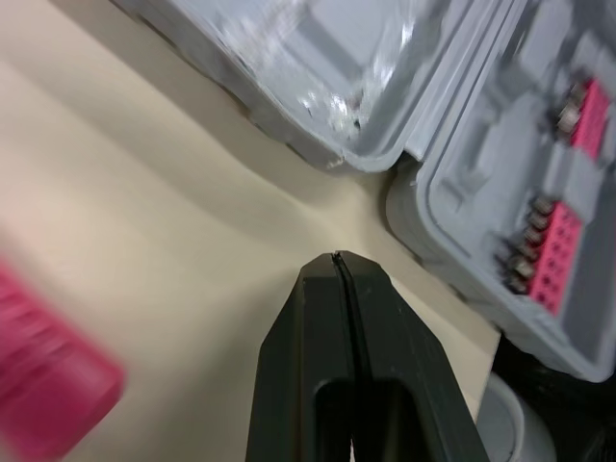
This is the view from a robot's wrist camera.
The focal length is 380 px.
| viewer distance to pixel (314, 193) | 13 cm. |
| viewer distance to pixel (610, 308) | 16 cm. |
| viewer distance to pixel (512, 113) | 16 cm. |
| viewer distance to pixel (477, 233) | 14 cm. |
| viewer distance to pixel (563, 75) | 18 cm. |
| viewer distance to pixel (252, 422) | 5 cm. |
